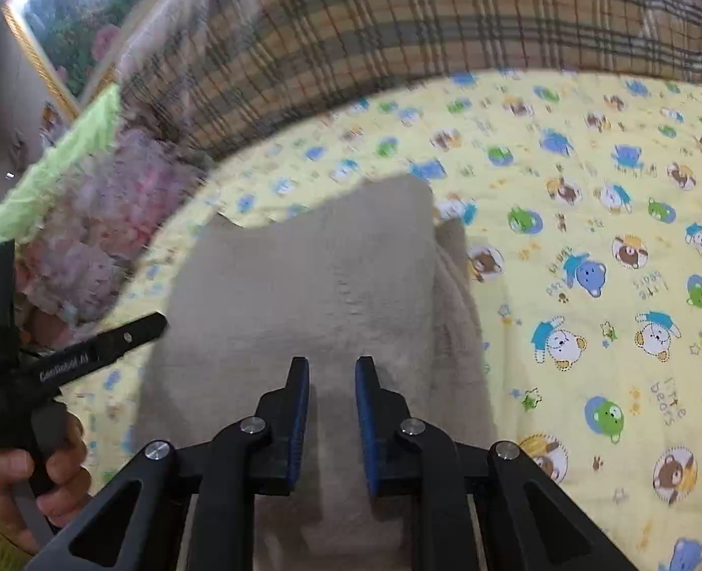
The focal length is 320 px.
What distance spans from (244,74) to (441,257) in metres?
0.422

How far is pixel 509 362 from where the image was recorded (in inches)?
6.13

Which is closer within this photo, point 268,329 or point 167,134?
point 268,329

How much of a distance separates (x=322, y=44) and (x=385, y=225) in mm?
327

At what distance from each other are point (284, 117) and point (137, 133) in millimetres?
345

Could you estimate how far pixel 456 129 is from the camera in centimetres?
27.1

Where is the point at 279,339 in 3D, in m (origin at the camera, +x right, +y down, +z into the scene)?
(-0.037, 0.028, 0.158)

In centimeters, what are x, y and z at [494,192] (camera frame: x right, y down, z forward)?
(11.6, -7.3, 22.5)

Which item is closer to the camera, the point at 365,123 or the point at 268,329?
the point at 268,329

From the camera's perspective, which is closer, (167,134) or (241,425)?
(241,425)

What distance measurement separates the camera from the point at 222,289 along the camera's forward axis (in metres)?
0.207

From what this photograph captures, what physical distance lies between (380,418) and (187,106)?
1.933 ft

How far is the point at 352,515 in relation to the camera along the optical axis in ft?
0.320

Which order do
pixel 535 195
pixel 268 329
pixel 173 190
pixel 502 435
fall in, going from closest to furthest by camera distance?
pixel 502 435 < pixel 268 329 < pixel 535 195 < pixel 173 190

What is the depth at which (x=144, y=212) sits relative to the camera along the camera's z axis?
46.7cm

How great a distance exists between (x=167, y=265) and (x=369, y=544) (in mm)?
448

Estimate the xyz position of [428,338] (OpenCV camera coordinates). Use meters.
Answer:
(0.033, 0.022, 0.130)

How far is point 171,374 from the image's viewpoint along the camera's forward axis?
16.9 centimetres

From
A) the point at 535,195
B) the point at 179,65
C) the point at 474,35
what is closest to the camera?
the point at 535,195

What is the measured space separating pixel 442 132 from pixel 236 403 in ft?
0.955

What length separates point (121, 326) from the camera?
0.541 ft

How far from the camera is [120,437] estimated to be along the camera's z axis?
0.233m

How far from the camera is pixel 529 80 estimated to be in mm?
256
